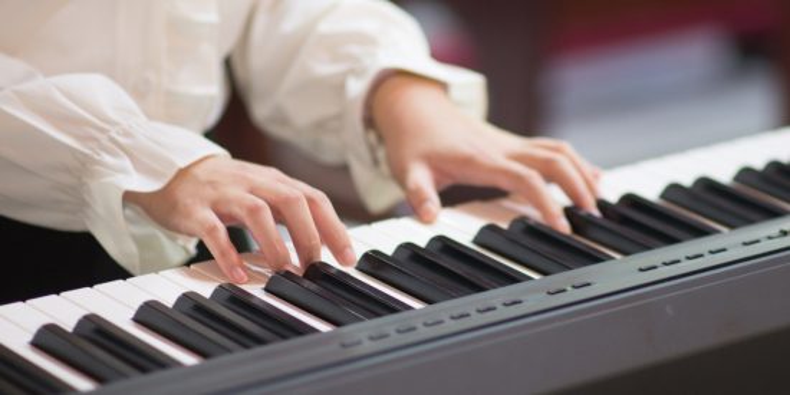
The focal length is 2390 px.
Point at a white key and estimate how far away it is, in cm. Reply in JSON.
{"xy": [453, 234], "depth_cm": 165.1}
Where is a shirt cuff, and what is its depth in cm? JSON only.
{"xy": [371, 140], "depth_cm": 187.0}
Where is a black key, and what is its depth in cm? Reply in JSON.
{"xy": [184, 331], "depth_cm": 144.4}
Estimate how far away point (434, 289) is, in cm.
152.1
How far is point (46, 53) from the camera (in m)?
1.71
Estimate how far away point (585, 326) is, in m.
1.44
